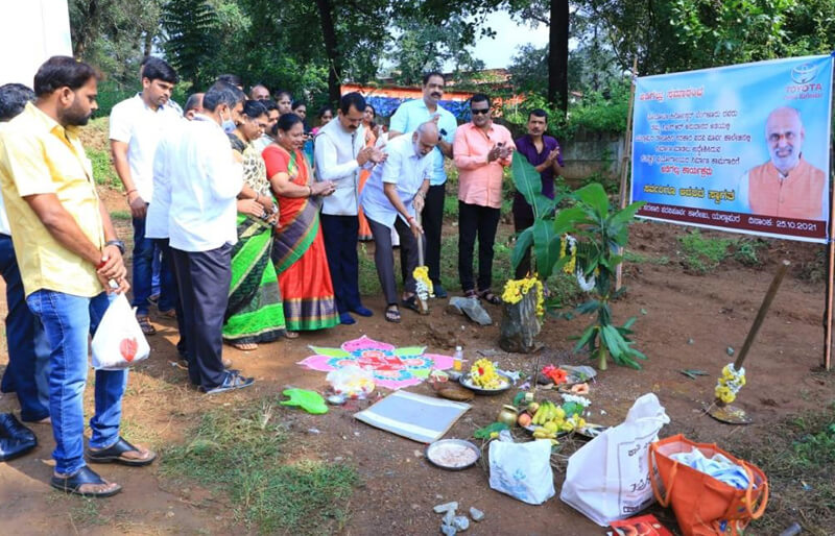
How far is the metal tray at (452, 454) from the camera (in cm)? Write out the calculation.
Endpoints: (425, 454), (480, 454)
True size ≈ 29.3 cm
Size in the image = 480 - 425 = 55 px
Focal length ≈ 600 px
Distance = focal length · true size / size in the image = 600 · 29.3 / 55 = 319.6 cm
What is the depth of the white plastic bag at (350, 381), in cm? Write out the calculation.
Endpoints: (326, 382), (375, 382)
True size ≈ 30.9 cm
Size in the image = 375 - 326 = 49 px
Distance = focal length · true size / size in the image = 600 · 30.9 / 49 = 378.4 cm
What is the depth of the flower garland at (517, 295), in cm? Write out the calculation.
Endpoints: (501, 296), (544, 296)
True size ≈ 33.6 cm
Size in the image = 544 - 501 = 43 px
Distance = focal length · true size / size in the image = 600 · 33.6 / 43 = 468.8 cm
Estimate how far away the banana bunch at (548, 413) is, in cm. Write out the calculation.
Endpoints: (531, 419), (565, 414)
True size ≈ 19.2 cm
Size in the image = √((565 - 531)² + (419 - 414)²) = 34 px
Distance = focal length · true size / size in the image = 600 · 19.2 / 34 = 338.8 cm
